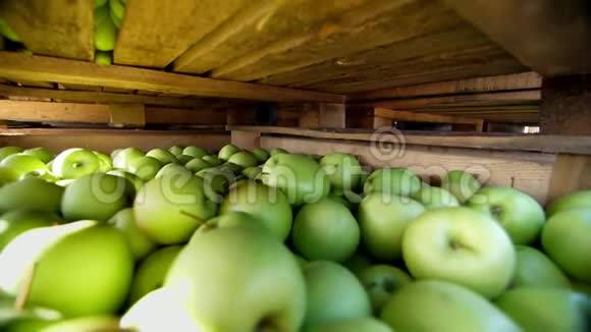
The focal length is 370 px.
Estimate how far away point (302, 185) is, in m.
0.34
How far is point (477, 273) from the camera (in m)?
0.23
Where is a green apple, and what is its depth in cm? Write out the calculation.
Pixel: (460, 250)
Edge pixels: (405, 233), (515, 266)
Apparent span = sqrt((515 - 405)**2 + (266 - 233)**2) = 115 px
Real span ~ 7.3 cm
Depth = focal length * real span / apparent span = 370 * 7.3 / 115 = 23.5 cm
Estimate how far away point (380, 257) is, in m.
0.29
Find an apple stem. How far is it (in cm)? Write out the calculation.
Pixel: (25, 289)
Edge pixels: (17, 310), (35, 263)
Apparent span = sqrt((35 - 17)**2 + (310 - 263)**2) = 50 px
Real span ~ 2.5 cm
Depth = focal length * real span / apparent span = 370 * 2.5 / 50 = 18.5 cm
